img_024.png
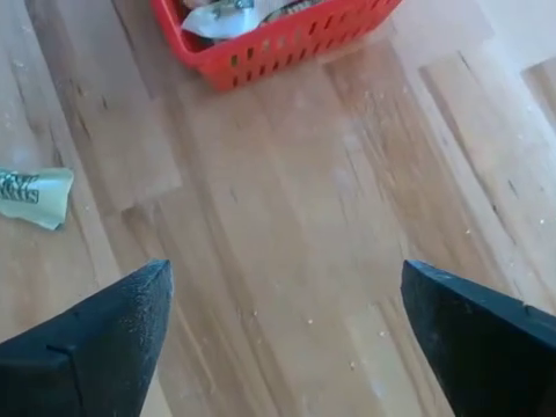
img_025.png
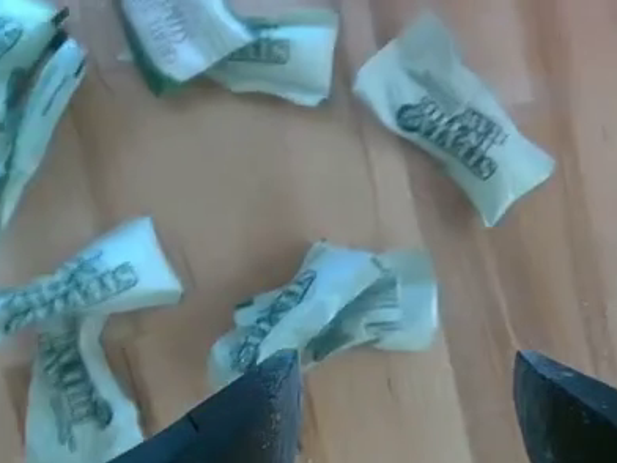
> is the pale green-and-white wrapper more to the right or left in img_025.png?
right
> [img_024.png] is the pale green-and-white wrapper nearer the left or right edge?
left
